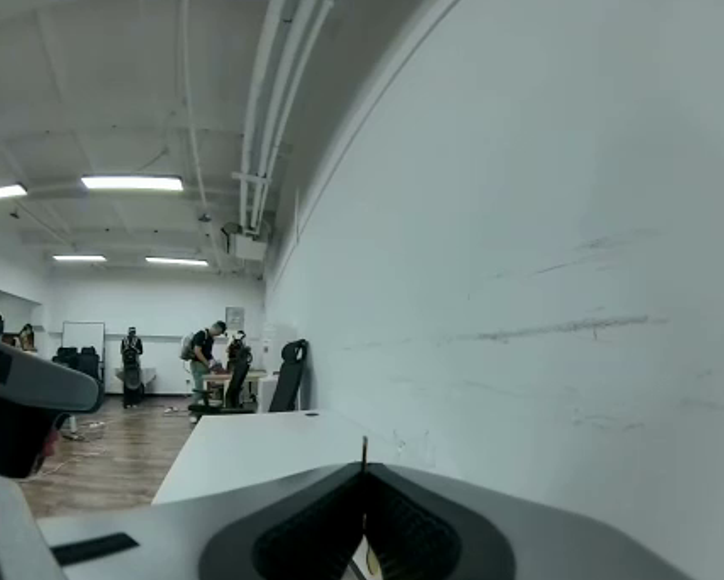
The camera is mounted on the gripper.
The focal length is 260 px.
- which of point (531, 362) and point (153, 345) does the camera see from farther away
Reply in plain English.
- Point (153, 345) lies farther out.
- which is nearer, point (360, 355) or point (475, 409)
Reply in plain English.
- Point (475, 409) is nearer.
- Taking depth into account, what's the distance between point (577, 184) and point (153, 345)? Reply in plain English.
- I'd say 709.9 centimetres.
